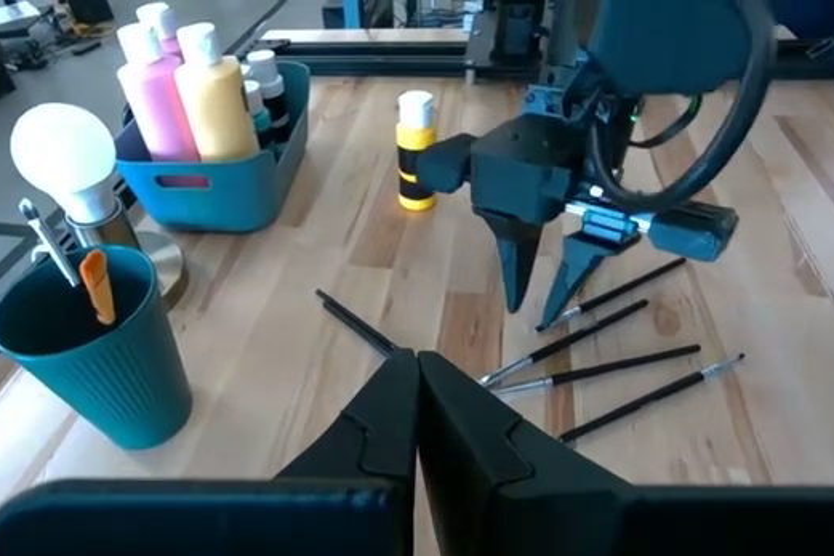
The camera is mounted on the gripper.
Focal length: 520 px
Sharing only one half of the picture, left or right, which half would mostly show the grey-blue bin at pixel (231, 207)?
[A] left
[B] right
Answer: [A] left
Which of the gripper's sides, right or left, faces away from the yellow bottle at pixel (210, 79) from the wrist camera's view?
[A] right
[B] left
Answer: [A] right
